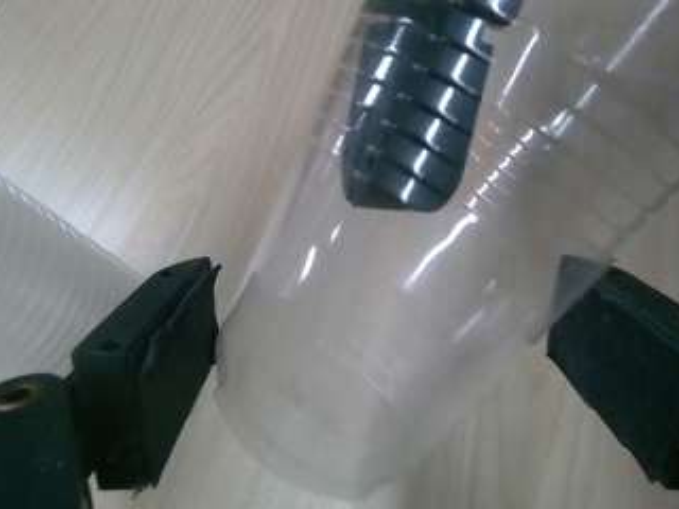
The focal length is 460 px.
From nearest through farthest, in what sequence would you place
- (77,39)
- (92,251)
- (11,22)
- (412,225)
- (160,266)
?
1. (412,225)
2. (92,251)
3. (160,266)
4. (77,39)
5. (11,22)

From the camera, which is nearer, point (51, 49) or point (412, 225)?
point (412, 225)

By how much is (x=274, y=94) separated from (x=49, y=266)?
6.08 inches

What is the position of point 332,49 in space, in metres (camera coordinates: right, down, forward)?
(-0.004, -0.116, 0.260)

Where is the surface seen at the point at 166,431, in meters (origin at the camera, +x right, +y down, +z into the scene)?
(-0.028, 0.029, 0.075)

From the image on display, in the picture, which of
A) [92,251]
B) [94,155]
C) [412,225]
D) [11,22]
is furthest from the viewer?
[11,22]

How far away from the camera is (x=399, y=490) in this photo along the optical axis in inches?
5.55

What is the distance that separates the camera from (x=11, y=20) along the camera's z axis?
0.421 metres

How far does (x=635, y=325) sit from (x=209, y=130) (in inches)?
9.12

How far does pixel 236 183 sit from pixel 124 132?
102 millimetres

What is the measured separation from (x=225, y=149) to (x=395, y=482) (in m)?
0.179

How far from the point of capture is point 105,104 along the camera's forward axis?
11.82 inches

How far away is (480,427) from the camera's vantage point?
0.143 m

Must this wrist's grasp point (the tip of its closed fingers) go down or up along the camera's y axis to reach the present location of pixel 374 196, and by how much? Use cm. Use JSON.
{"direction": "up", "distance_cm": 1.8}

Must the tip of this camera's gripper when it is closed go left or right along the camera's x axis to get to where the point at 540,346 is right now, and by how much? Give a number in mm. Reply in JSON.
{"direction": "right", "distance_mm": 56}

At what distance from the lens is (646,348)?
0.072 meters

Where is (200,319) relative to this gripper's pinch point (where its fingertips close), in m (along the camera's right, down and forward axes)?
(-0.036, 0.005, -0.026)

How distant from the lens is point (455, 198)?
9.4cm

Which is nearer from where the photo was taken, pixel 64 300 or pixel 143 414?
pixel 143 414

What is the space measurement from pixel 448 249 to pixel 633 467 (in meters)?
0.088

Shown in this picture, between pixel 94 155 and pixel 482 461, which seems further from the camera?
pixel 94 155

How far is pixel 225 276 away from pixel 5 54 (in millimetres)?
349

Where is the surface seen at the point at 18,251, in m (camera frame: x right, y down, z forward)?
(-0.095, -0.001, 0.134)

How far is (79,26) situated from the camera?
37.2 cm

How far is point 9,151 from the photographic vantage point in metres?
0.305

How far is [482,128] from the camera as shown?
87 millimetres

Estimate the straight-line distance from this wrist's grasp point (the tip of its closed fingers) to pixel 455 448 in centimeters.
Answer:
6.6
